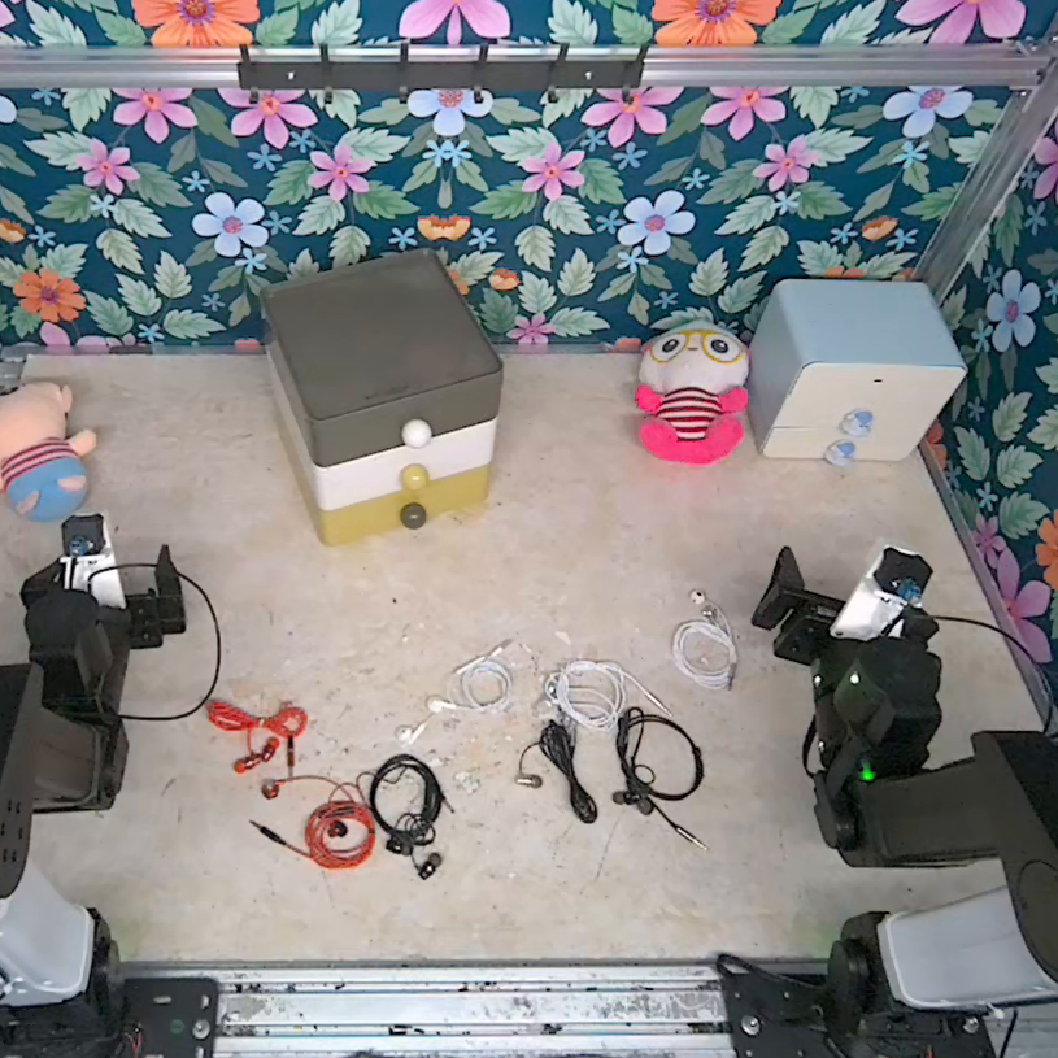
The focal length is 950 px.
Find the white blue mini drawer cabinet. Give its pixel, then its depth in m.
(817, 373), 1.005 m
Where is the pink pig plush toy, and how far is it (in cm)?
(18, 429), 105.9 cm
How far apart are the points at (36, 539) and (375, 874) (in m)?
0.510
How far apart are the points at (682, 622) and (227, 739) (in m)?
0.471
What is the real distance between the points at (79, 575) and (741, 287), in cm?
86.4
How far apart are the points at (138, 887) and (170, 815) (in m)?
0.064
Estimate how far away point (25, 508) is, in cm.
100.9
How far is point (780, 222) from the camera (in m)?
1.124
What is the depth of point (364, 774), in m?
0.867
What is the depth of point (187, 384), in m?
1.210
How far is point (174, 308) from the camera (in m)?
1.218
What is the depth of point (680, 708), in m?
0.928
